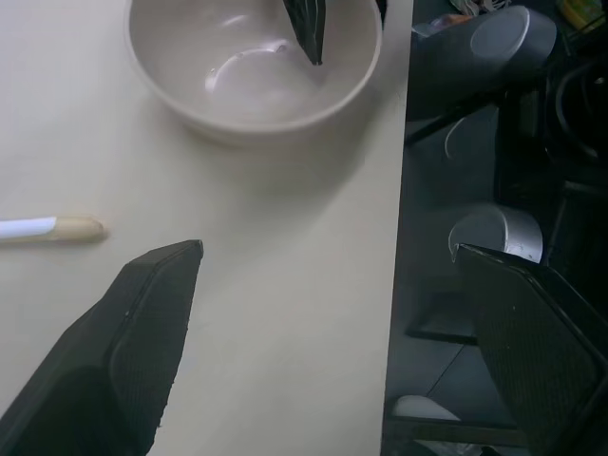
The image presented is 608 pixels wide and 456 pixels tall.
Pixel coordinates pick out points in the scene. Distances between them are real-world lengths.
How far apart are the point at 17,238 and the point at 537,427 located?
10.38 inches

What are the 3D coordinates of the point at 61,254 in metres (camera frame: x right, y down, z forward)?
(-0.148, 0.015, 0.226)

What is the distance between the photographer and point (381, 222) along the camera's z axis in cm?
24.9

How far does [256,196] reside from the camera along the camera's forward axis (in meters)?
0.242

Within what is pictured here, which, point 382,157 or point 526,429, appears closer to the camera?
point 526,429

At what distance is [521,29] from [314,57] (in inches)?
11.82

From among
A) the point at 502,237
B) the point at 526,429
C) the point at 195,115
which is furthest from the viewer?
the point at 502,237

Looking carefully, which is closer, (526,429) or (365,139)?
(526,429)

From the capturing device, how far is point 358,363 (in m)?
0.226

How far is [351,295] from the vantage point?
235mm

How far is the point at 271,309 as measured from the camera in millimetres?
228

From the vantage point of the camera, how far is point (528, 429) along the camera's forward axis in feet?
0.225

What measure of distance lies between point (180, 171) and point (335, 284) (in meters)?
0.123

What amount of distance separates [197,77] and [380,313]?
19.8 centimetres

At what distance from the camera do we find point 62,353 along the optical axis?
0.191 feet

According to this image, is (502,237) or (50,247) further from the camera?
(502,237)

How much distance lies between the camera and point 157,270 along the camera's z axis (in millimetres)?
73

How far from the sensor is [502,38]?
0.417 m

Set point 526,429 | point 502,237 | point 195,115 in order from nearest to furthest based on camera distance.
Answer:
point 526,429, point 195,115, point 502,237

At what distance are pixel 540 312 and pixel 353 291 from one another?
16.9 cm

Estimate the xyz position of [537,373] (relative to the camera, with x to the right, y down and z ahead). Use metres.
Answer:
(0.044, 0.027, 0.069)

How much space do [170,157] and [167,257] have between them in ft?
0.592

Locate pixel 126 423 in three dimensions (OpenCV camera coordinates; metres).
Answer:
(-0.029, 0.032, 0.061)
